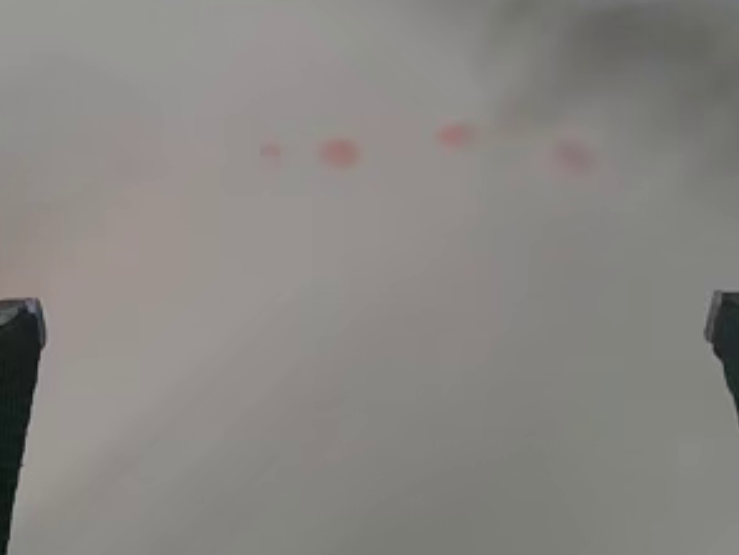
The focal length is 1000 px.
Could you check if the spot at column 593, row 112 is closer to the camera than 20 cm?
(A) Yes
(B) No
(B) No

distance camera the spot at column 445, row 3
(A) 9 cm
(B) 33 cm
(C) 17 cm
(B) 33 cm

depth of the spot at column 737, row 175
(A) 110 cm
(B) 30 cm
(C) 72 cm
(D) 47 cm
(B) 30 cm

